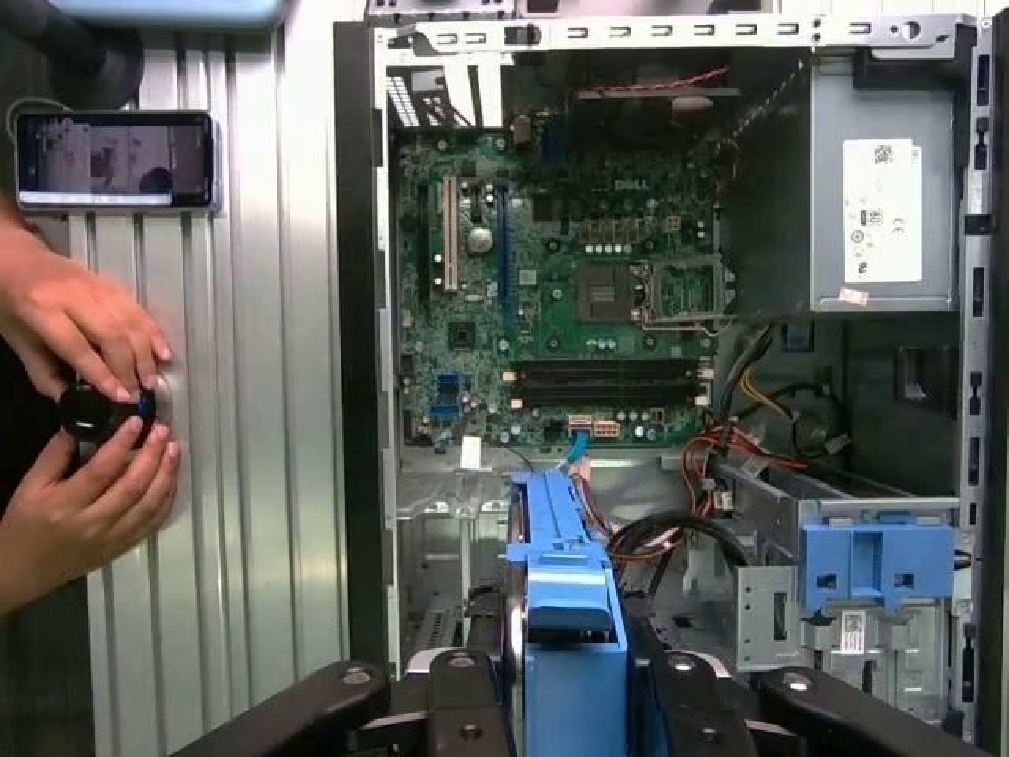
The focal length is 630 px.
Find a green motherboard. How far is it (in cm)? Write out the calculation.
Position in the image: (562, 276)
Edges: (558, 156), (569, 443)
Size in pixels = sqrt((569 - 558)^2 + (443 - 156)^2) = 287 px
Physical size: about 22.2 cm
Distance = focal length * physical size / size in pixels = 630 * 22.2 / 287 = 48.7 cm
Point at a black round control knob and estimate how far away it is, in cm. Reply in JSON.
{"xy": [89, 417], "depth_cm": 46.8}
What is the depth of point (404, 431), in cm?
49.1
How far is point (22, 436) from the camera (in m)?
0.529
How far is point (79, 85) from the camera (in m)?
0.487
